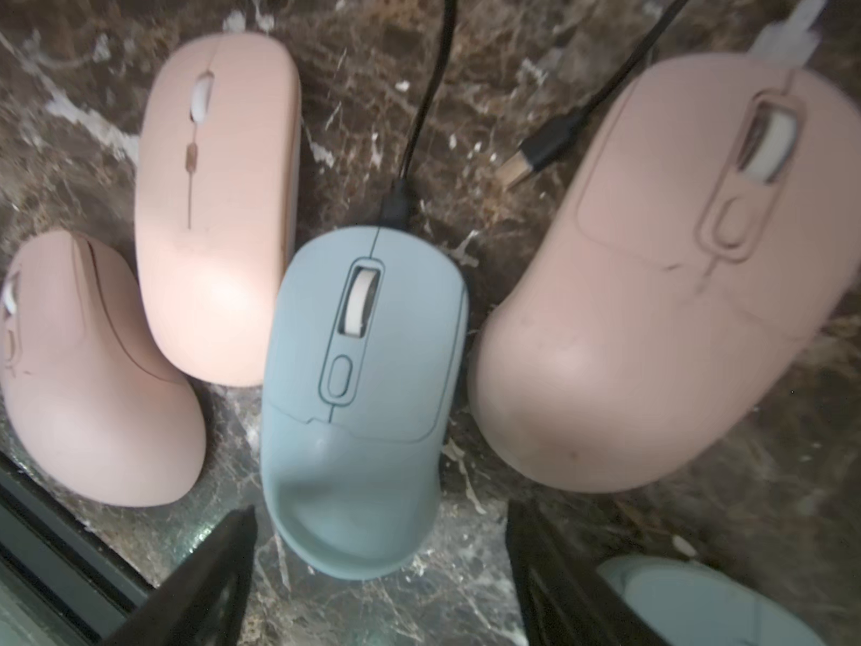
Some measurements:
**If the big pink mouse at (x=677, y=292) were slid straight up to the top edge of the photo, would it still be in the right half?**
yes

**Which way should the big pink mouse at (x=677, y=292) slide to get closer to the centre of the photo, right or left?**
left

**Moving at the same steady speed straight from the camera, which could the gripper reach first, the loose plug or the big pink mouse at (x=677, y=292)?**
the big pink mouse

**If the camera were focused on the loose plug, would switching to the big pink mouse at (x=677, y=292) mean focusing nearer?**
yes

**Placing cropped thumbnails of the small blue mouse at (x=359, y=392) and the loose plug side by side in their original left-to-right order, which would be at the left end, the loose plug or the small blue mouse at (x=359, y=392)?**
the small blue mouse

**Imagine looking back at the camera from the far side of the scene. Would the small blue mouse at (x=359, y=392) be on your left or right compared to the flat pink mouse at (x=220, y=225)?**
left

